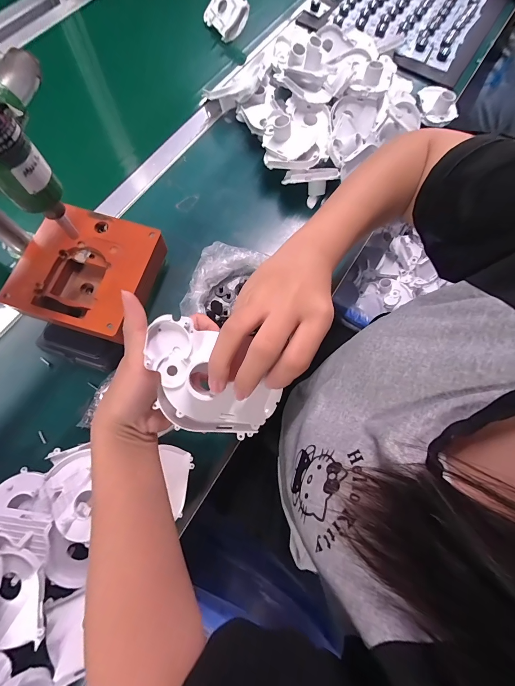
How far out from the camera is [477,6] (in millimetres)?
567

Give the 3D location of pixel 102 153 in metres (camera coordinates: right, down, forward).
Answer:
(-0.485, -0.595, 0.821)

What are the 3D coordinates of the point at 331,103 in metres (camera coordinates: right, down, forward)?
(0.123, -0.415, 0.469)

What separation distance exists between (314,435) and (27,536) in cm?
30.5

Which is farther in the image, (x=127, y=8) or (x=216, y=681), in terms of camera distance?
(x=127, y=8)

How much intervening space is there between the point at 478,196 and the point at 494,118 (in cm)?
93.3

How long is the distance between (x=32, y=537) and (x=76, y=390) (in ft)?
0.51

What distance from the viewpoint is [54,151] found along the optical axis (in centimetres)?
76.7

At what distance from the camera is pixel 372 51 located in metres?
0.50

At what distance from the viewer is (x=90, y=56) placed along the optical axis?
0.63 m

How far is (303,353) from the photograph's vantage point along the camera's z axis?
18.1cm

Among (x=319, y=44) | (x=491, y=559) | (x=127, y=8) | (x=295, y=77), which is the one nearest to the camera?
(x=491, y=559)

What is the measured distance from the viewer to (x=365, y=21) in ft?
1.83

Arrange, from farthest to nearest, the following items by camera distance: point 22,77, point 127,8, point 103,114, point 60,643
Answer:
point 103,114, point 127,8, point 60,643, point 22,77

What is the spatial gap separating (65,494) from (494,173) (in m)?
0.49

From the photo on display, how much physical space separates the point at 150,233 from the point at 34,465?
31.1 centimetres

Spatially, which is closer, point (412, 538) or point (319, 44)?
point (412, 538)

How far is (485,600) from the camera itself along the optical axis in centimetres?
14.1

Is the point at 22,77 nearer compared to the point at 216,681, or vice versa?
the point at 216,681

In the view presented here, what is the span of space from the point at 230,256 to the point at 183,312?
0.11 metres

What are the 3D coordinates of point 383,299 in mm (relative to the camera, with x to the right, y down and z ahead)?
(281, -106, 661)

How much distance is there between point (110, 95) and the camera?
2.313 ft

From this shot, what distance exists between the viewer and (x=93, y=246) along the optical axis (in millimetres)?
344
